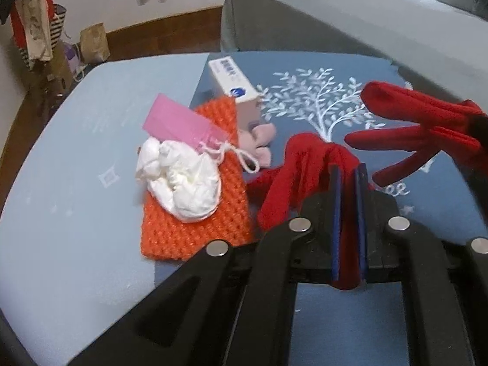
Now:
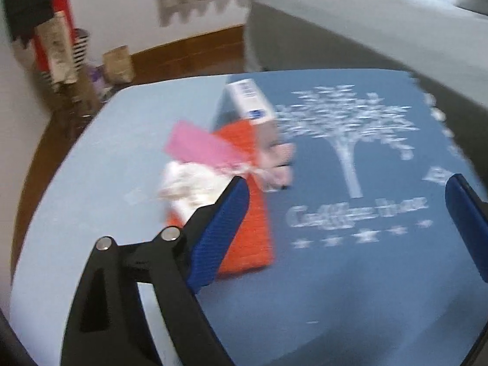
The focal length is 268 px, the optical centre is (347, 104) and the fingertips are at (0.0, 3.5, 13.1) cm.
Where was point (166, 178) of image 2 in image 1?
[144, 157]
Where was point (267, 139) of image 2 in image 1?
[248, 119]
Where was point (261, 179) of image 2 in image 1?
[239, 159]
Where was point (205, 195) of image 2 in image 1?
[183, 176]
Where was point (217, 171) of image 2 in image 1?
[196, 150]
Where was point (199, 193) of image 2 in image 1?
[177, 173]
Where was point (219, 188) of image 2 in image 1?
[199, 166]
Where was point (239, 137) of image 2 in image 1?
[219, 115]
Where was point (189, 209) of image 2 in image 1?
[168, 190]
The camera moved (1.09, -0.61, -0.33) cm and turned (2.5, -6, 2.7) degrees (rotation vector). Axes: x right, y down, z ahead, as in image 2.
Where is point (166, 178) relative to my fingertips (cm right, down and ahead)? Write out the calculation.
Same point in image 1: (144, 157)
Lens distortion: too large to triangulate
Estimated depth ≈ 17.1 cm
Right of the camera ≈ -14.3 cm
Down from the camera ≈ 5.8 cm
Offset = (right, down, depth) − fingertips = (-14.3, 5.8, 17.1) − (0.0, 3.5, 13.1) = (-14.3, 2.3, 4.0) cm
Between the fingers? no
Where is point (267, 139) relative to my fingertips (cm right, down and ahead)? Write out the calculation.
Same point in image 1: (248, 119)
Lens distortion: too large to triangulate
Estimated depth ≈ 26.3 cm
Right of the camera ≈ -8.1 cm
Down from the camera ≈ 3.6 cm
Offset = (right, down, depth) − fingertips = (-8.1, 3.6, 26.3) − (0.0, 3.5, 13.1) = (-8.1, 0.1, 13.2) cm
Between the fingers? no
